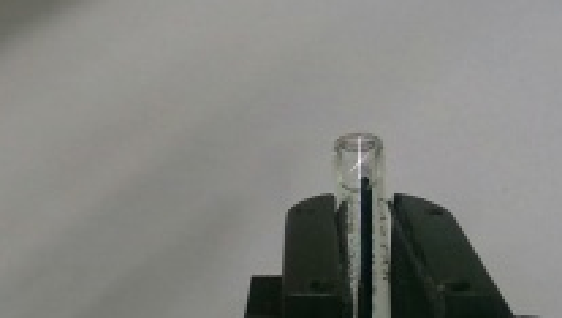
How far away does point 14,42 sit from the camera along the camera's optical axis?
0.671 ft

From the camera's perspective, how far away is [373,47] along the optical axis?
0.198 meters

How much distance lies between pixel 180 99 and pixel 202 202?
38mm

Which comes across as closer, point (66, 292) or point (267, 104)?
point (66, 292)

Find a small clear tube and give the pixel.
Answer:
(362,235)

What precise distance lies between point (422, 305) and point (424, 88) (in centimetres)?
12.0

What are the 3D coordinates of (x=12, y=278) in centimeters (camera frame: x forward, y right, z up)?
(15.8, -7.2, -3.2)

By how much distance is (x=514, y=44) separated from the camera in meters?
0.197

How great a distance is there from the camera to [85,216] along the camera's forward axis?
16.7cm

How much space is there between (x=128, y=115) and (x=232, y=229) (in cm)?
5.2

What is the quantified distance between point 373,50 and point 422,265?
0.126 m

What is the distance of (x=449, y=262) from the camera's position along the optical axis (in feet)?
0.269

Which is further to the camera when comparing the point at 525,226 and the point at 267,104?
the point at 267,104

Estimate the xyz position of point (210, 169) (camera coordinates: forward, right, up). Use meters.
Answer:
(0.174, -0.021, -0.004)

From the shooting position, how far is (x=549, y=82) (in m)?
0.187

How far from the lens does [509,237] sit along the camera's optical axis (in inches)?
6.24

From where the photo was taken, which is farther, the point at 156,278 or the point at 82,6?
the point at 82,6

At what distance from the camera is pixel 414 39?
0.199 meters
